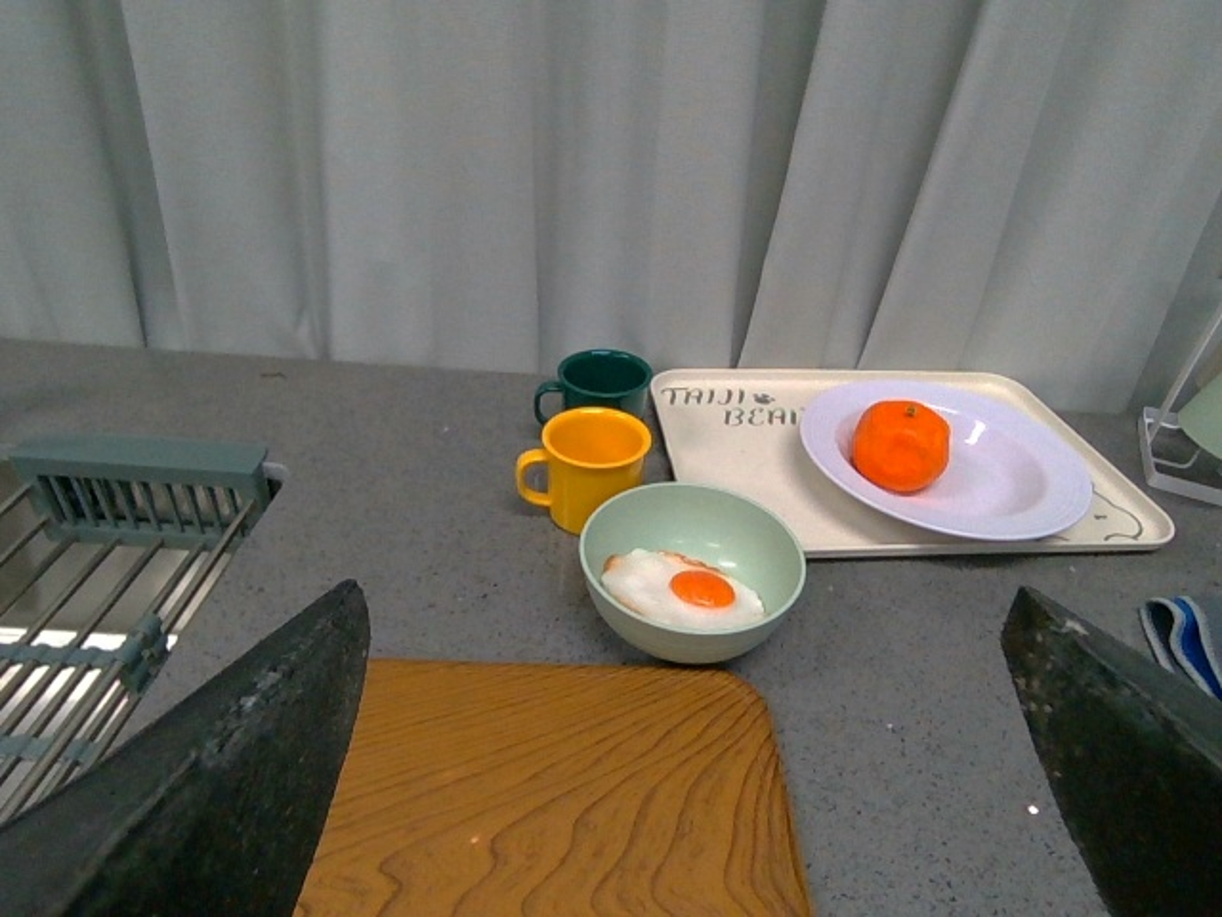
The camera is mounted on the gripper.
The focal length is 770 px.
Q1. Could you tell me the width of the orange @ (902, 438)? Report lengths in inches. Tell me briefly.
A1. Width-wise, the orange @ (902, 438) comes in at 2.8 inches.

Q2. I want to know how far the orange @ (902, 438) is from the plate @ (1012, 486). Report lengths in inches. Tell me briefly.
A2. The distance of the orange @ (902, 438) from the plate @ (1012, 486) is about 5.0 inches.

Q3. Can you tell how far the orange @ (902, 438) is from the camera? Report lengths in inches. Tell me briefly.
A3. The orange @ (902, 438) is at a depth of 23.0 inches.

